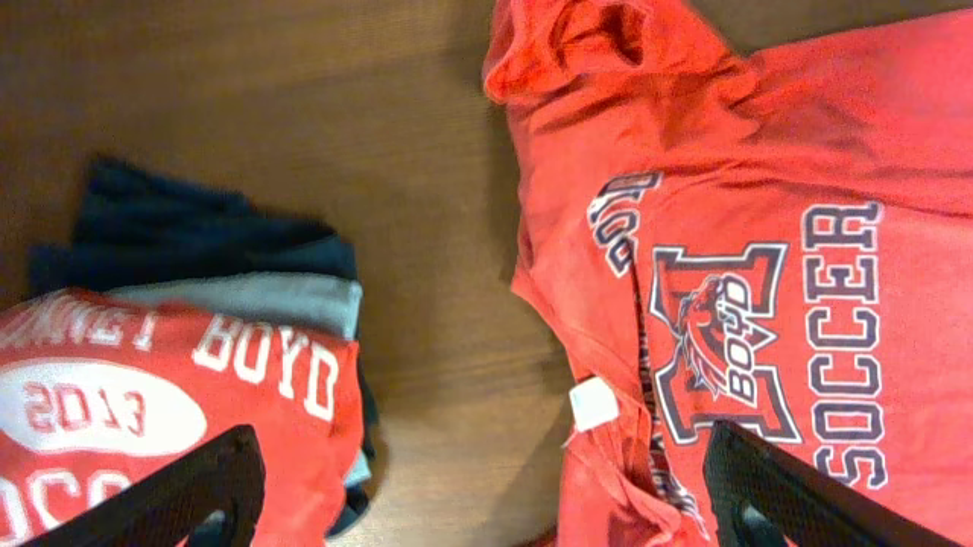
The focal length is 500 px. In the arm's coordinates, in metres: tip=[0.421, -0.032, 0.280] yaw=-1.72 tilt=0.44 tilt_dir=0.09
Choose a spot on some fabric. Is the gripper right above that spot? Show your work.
Fabric: at (745, 263)
Where the gripper would land: (527, 307)
Error right in the image: about 0.162 m
Error up in the image: about 0.035 m
Image right, in the arm's axes = (cos(yaw), sin(yaw)) = (cos(-1.72), sin(-1.72)) = (-0.149, -0.989)
Image up, in the arm's axes = (-sin(yaw), cos(yaw)) = (0.989, -0.149)
Move = error right * image right + error up * image up = 0.162 * (-0.149, -0.989) + 0.035 * (0.989, -0.149) = (0.010, -0.165) m
Target = tip + move = (0.421, -0.032) + (0.010, -0.165) = (0.431, -0.197) m
Length of the move = sqrt(0.010^2 + (-0.165)^2) = 0.165 m
Lined up (within 0.02 m)? 0.165 >= 0.02, so no
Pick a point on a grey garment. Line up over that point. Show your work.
Grey garment: at (312, 301)
Where the gripper would land: (527, 307)
Error right in the image: about -0.144 m
Error up in the image: about 0.008 m
Image right, in the arm's axes = (cos(yaw), sin(yaw)) = (cos(-1.72), sin(-1.72)) = (-0.149, -0.989)
Image up, in the arm's axes = (-sin(yaw), cos(yaw)) = (0.989, -0.149)
Move = error right * image right + error up * image up = -0.144 * (-0.149, -0.989) + 0.008 * (0.989, -0.149) = (0.029, 0.141) m
Target = tip + move = (0.421, -0.032) + (0.029, 0.141) = (0.450, 0.109) m
Length of the move = sqrt(0.029^2 + 0.141^2) = 0.144 m
Lined up to begin with (within 0.02 m)? 0.144 >= 0.02, so no
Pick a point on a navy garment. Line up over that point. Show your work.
Navy garment: at (163, 228)
Where the gripper would land: (527, 307)
Error right in the image: about -0.288 m
Error up in the image: about 0.060 m
Image right, in the arm's axes = (cos(yaw), sin(yaw)) = (cos(-1.72), sin(-1.72)) = (-0.149, -0.989)
Image up, in the arm's axes = (-sin(yaw), cos(yaw)) = (0.989, -0.149)
Move = error right * image right + error up * image up = -0.288 * (-0.149, -0.989) + 0.060 * (0.989, -0.149) = (0.102, 0.276) m
Target = tip + move = (0.421, -0.032) + (0.102, 0.276) = (0.523, 0.244) m
Length of the move = sqrt(0.102^2 + 0.276^2) = 0.294 m
Lined up to begin with (within 0.02 m)? 0.294 >= 0.02, so no
